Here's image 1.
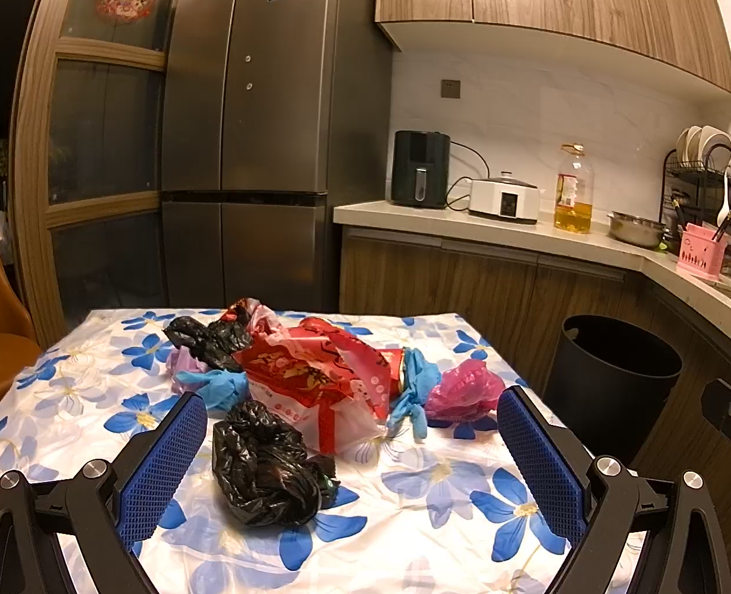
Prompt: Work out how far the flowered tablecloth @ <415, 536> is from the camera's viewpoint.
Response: 9 inches

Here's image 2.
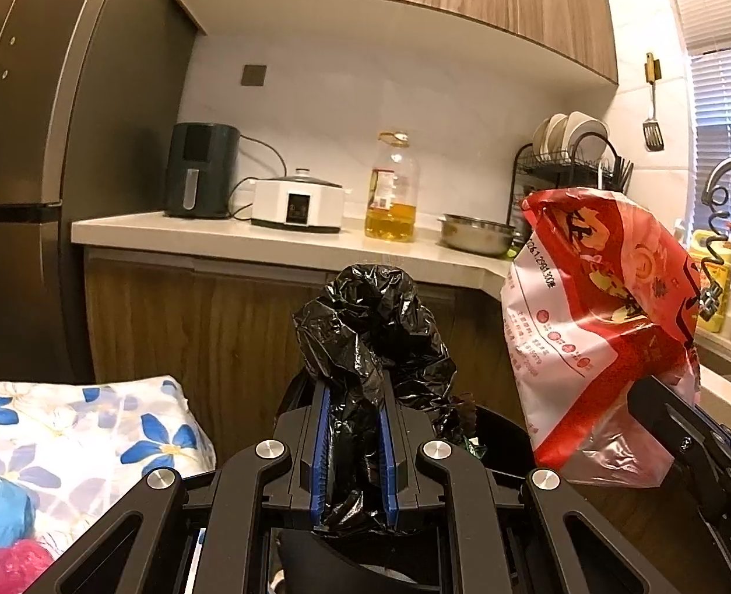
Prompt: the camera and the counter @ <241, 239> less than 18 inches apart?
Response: No

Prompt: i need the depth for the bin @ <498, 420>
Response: 12 inches

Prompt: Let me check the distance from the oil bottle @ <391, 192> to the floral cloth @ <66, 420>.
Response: 38 inches

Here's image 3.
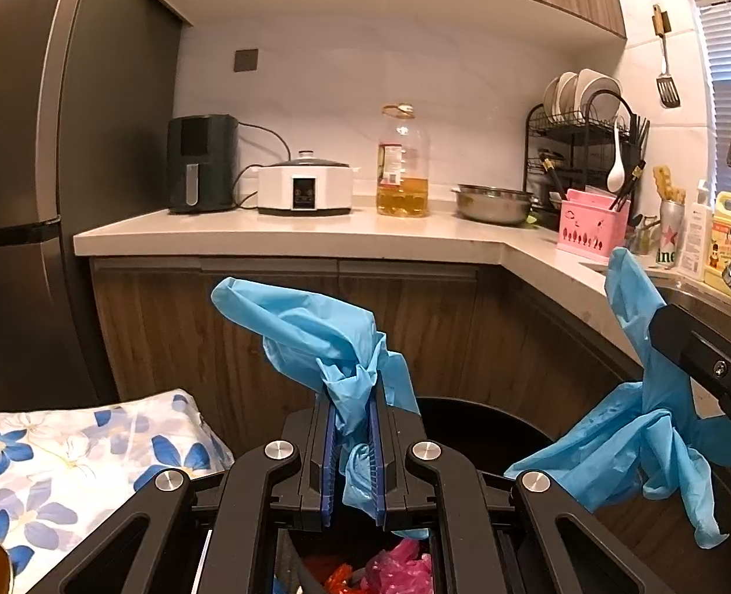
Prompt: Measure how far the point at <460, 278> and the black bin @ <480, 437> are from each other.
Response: 18 inches

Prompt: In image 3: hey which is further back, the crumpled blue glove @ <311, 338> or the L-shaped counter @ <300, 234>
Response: The L-shaped counter

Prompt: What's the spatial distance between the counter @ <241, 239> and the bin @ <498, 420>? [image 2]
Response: 23 inches

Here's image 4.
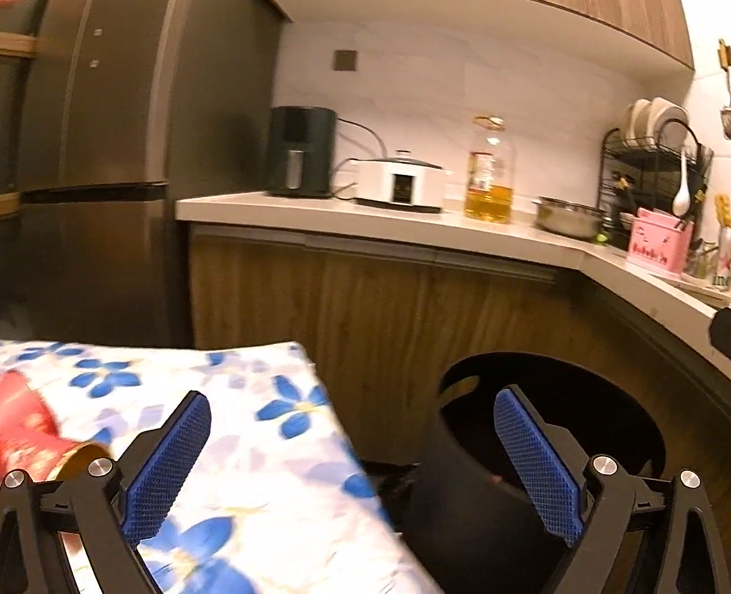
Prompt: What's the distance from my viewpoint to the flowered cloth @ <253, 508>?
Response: 9 inches

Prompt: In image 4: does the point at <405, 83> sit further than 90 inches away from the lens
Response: No

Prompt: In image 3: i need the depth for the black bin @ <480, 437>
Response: 12 inches

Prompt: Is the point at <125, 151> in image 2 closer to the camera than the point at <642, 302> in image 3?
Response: No

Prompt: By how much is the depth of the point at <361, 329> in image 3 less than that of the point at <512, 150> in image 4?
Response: 34 inches

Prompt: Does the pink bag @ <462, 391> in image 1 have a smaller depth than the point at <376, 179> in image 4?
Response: Yes

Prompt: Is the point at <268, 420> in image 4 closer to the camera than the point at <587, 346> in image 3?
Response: Yes

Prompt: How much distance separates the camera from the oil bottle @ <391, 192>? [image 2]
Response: 40 inches

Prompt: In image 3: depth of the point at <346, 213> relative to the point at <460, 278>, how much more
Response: 10 inches

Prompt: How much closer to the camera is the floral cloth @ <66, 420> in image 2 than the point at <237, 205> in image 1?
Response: 31 inches

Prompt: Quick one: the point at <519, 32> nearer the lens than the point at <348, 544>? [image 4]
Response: No

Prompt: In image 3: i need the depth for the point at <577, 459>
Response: 5 inches

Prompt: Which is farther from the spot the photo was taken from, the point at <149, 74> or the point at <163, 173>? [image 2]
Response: The point at <163, 173>

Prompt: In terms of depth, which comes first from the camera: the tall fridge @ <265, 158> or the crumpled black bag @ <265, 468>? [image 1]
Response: The crumpled black bag

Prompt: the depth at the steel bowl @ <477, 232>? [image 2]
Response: 42 inches

